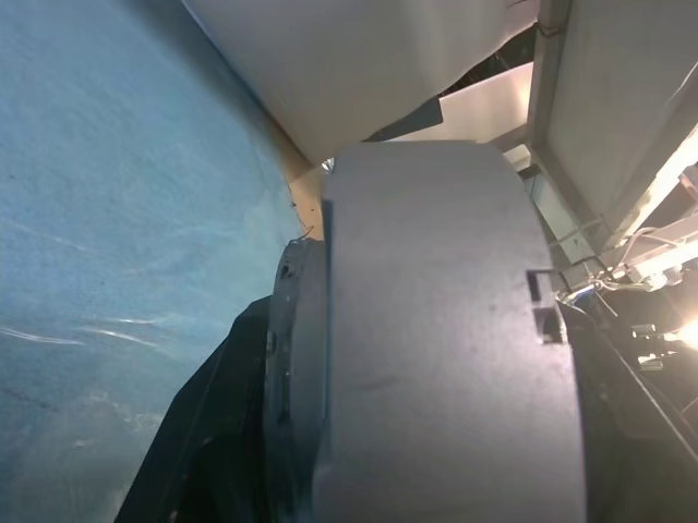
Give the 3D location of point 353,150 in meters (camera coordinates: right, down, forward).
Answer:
(0.001, -0.019, 0.073)

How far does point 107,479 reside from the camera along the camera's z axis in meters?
0.126

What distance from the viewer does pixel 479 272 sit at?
0.061m

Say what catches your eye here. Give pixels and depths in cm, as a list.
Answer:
- housing (435, 348): 5.7 cm

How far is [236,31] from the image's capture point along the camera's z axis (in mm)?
468

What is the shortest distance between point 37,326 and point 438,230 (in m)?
0.127

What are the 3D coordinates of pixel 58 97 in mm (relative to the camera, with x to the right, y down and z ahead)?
(-127, -73, 185)

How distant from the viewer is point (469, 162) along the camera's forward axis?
0.071 metres

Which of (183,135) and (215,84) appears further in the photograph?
(215,84)

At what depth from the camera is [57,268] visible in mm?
144

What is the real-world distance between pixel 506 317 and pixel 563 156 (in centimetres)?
85.8

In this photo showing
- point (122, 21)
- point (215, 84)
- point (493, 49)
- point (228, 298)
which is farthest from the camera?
point (493, 49)

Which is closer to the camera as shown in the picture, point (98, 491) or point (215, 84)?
point (98, 491)

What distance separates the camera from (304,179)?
60.5 cm

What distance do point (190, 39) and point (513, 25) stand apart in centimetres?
41.4

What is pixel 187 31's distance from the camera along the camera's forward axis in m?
0.410

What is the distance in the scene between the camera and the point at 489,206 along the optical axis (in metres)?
0.066

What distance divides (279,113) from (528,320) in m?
0.572
